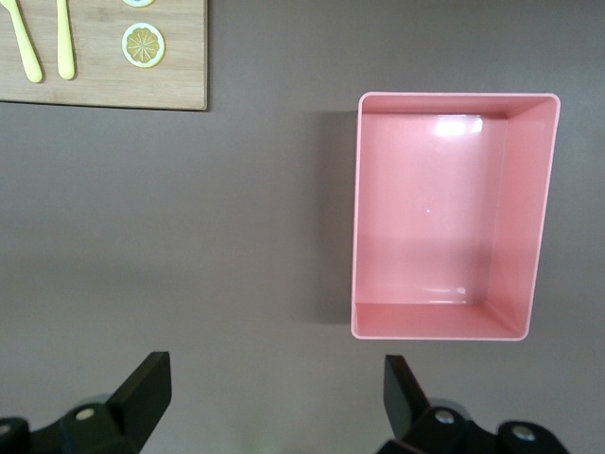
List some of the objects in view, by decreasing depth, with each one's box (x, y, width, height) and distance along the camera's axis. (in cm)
1. pink plastic bin: [352, 93, 208, 247]; 55.0 cm
2. wooden cutting board: [0, 0, 207, 111]; 52.1 cm
3. yellow utensil: [0, 0, 43, 82]; 51.3 cm
4. yellow utensil: [57, 0, 18, 79]; 51.3 cm
5. lemon slice: [122, 23, 43, 45]; 51.1 cm

